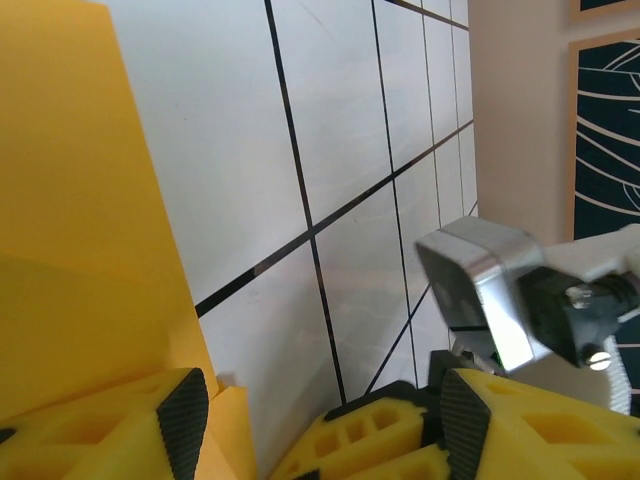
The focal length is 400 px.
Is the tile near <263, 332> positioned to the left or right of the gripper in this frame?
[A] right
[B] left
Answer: [B] left
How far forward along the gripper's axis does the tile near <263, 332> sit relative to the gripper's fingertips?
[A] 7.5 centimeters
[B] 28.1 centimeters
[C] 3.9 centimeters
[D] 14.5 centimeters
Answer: [C] 3.9 centimeters
